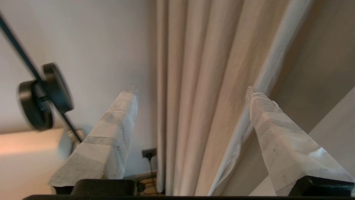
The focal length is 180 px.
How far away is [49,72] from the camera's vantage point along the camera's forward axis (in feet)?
1.320

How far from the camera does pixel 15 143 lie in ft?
2.199

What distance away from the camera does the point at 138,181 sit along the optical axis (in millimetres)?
1288

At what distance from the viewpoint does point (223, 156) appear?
365 mm

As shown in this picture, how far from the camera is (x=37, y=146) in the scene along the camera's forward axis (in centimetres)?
67.0

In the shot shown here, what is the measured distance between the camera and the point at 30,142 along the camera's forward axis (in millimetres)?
678

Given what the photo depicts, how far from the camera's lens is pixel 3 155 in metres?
0.646

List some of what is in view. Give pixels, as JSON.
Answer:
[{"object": "beige drape", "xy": [200, 83]}]
